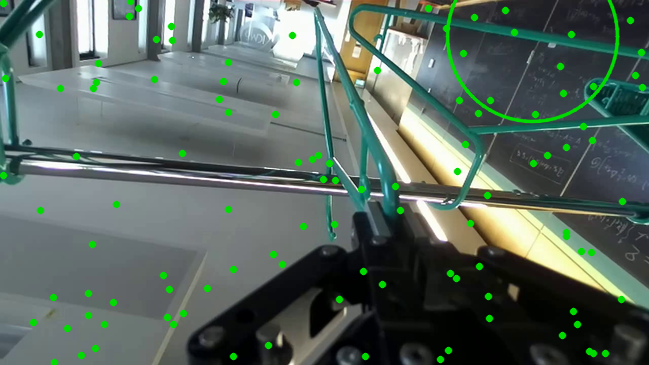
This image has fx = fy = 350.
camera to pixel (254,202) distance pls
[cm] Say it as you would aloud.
Two hundred ninety-five centimetres.

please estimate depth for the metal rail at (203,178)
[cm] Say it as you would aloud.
Thirty-five centimetres.

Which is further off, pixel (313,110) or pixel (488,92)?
Pixel (313,110).

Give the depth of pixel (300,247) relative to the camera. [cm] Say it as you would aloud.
Two hundred forty-nine centimetres.

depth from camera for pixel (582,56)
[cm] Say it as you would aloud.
Two hundred forty-six centimetres.

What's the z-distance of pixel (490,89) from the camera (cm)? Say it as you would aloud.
Three hundred fifty-six centimetres.

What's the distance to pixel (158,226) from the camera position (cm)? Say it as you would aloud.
Two hundred thirty-six centimetres.

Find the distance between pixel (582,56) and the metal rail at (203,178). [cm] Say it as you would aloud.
Three hundred three centimetres.

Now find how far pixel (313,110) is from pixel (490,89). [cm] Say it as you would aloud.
Three hundred forty-six centimetres.

